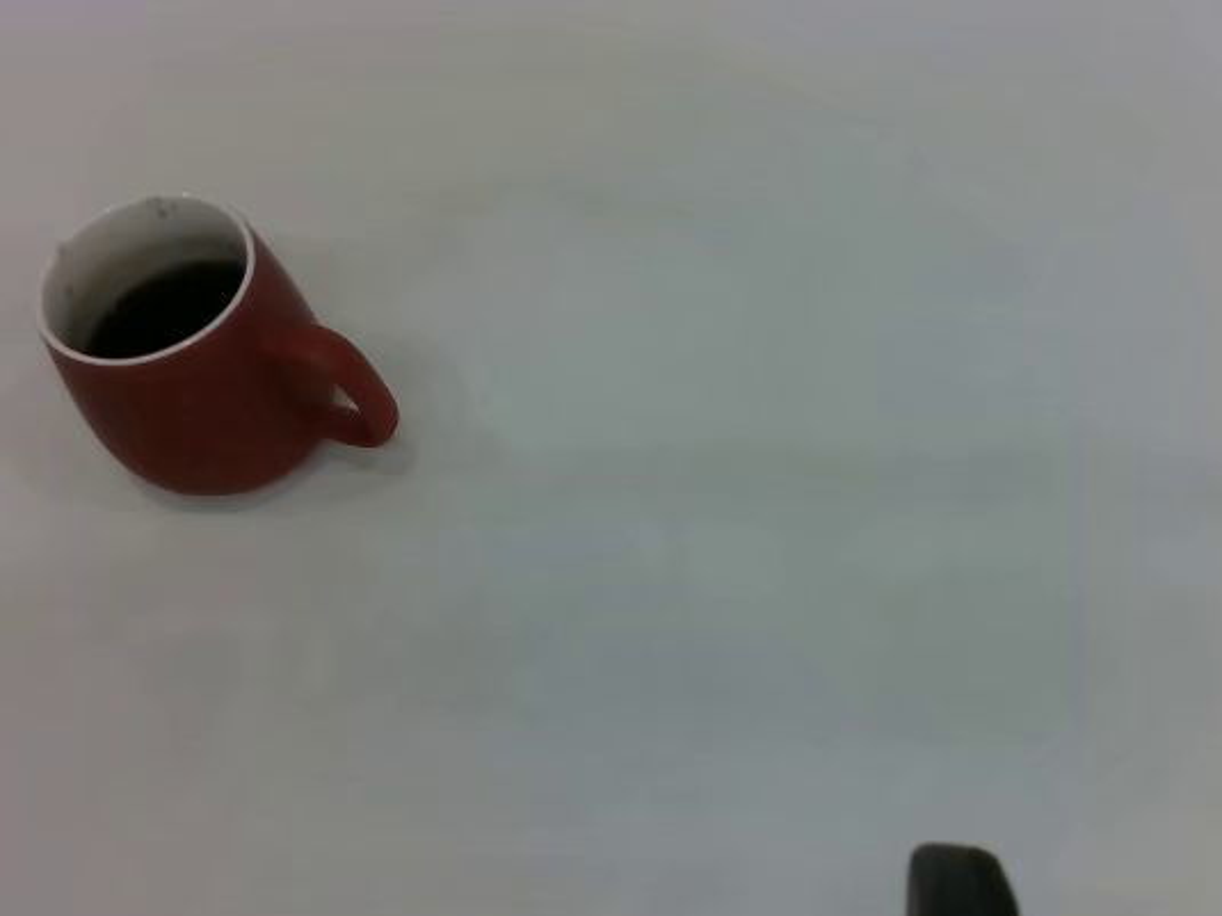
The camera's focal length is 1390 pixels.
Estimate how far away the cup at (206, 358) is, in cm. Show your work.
Physical span ≈ 9.8 cm
Endpoints: (104, 447), (294, 282)
Span in the image = √((294 - 104)² + (447 - 282)²) = 252 px
Distance from the camera = focal length · physical span / span in the image = 1390 · 9.8 / 252 = 54.1 cm
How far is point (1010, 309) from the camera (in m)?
0.610
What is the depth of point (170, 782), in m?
0.512
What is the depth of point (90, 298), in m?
0.531
